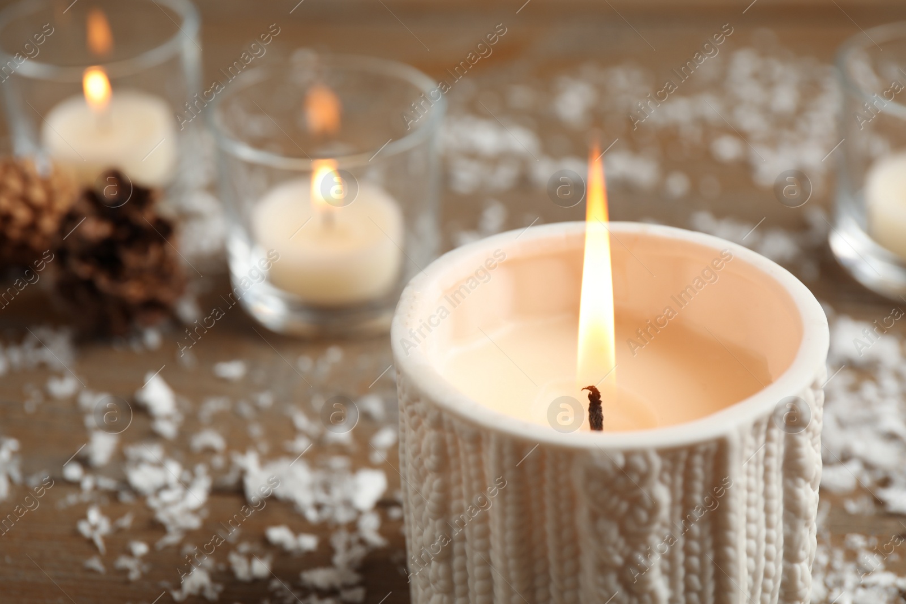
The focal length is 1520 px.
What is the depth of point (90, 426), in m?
0.359
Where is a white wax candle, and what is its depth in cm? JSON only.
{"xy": [637, 380], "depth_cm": 29.3}
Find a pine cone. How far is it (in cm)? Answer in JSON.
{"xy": [118, 259], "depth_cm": 39.1}
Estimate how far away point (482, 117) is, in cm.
48.4
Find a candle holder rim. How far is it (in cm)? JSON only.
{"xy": [629, 438], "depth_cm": 25.6}
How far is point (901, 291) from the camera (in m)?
0.395
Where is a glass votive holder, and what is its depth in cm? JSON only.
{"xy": [329, 189], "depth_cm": 39.9}
